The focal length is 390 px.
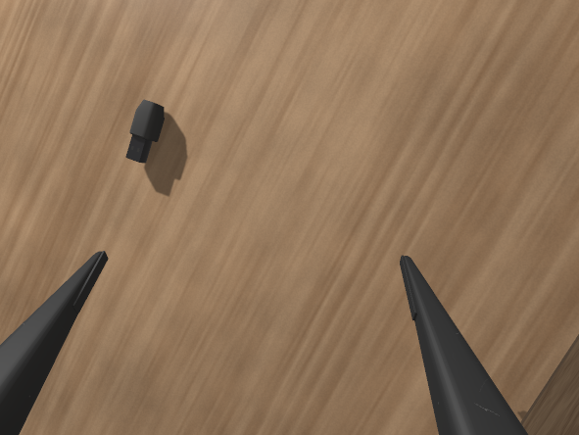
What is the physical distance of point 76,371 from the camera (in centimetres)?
21.5

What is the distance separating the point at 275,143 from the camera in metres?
0.184

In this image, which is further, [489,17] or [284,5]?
[284,5]

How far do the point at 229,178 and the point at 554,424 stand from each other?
3.189ft

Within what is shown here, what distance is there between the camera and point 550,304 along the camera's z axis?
156 mm

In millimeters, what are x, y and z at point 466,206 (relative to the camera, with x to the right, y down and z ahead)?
(75, -5, 163)

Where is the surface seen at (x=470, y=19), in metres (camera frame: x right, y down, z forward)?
(0.076, -0.083, 0.162)

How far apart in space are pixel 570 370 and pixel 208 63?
0.964m

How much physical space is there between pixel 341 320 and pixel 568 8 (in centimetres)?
15.9

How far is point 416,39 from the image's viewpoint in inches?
6.59

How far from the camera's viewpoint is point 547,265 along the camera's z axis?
15.6 cm

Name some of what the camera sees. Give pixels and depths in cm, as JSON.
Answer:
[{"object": "plug", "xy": [145, 130], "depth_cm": 18.9}]

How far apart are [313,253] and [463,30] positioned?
0.379ft

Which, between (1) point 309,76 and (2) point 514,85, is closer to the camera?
(2) point 514,85

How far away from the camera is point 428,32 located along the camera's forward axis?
0.545ft

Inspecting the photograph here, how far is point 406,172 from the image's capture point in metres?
0.169

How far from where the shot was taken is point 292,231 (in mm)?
183
